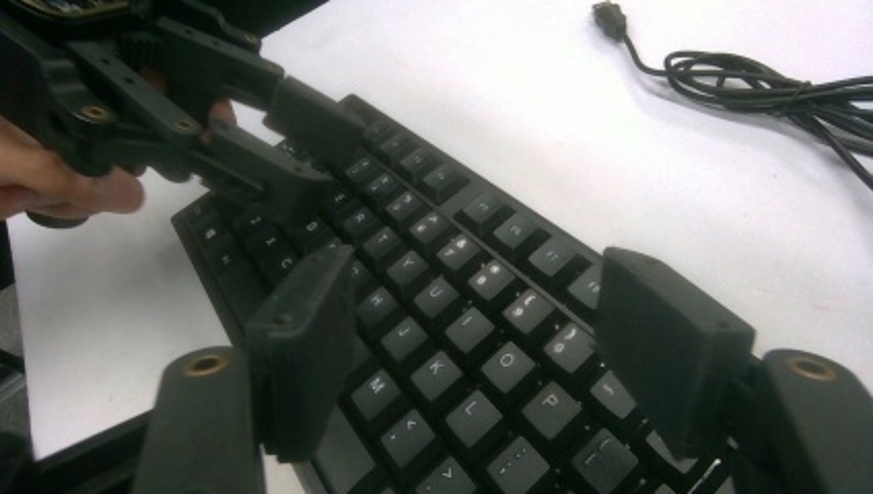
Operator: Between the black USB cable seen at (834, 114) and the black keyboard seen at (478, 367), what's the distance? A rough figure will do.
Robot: 19 cm
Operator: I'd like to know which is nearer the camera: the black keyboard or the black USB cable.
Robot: the black keyboard
